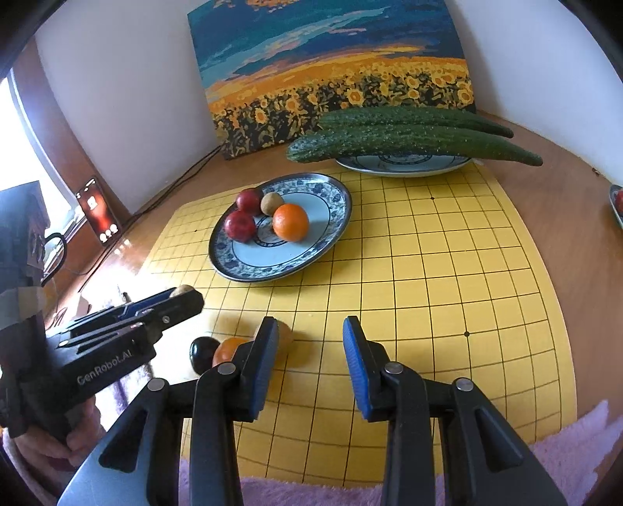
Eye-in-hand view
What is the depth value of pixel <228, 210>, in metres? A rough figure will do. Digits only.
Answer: 0.26
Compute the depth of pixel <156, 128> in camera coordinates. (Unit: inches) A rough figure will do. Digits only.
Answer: 16
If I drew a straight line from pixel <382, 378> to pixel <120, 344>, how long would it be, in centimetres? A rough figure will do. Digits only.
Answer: 11
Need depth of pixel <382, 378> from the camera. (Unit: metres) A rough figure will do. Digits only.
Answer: 0.07
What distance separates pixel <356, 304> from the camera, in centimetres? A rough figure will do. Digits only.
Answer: 16
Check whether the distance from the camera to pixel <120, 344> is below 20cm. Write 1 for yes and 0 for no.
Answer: 1
